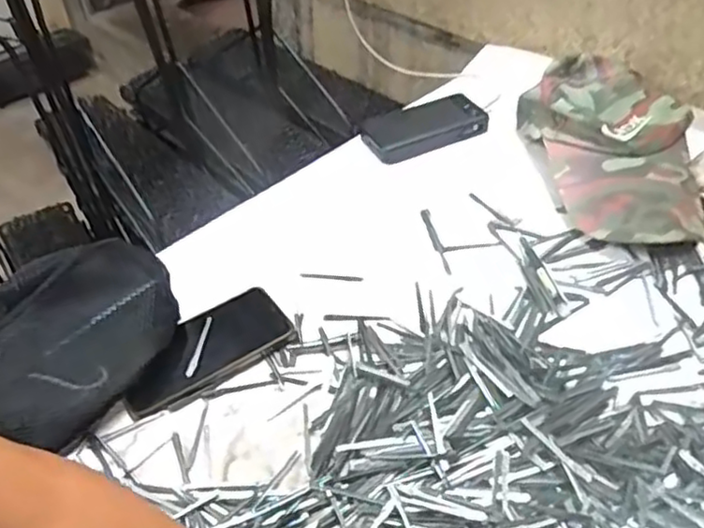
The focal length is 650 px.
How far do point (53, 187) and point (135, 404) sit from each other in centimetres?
146.5

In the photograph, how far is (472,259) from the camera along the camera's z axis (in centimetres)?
70.6

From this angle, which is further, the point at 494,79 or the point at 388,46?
the point at 388,46

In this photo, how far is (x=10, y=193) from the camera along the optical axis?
72.80 inches

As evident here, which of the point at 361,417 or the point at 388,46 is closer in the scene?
the point at 361,417

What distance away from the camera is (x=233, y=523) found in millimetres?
484

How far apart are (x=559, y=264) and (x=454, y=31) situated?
1.959 feet

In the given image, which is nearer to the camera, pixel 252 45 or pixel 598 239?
pixel 598 239

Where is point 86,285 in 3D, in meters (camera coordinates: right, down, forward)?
(-0.237, 0.019, 0.575)

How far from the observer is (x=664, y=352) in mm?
601

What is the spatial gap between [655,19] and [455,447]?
67.6 centimetres

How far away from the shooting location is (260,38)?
1264mm

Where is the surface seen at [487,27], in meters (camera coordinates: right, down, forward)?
(0.219, -0.384, 1.089)

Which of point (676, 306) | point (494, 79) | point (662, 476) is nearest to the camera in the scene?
point (662, 476)

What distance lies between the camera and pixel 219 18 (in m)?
2.274

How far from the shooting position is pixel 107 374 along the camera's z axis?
574mm

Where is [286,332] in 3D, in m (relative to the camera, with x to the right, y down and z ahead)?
(-0.064, 0.067, 0.620)

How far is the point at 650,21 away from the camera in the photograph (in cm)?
89.6

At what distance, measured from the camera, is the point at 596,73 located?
2.760ft

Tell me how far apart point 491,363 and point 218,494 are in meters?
0.263

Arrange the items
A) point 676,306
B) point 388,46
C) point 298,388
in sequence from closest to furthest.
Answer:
1. point 298,388
2. point 676,306
3. point 388,46

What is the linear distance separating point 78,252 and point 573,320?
47.0 cm

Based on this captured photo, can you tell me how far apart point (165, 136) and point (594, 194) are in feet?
2.700
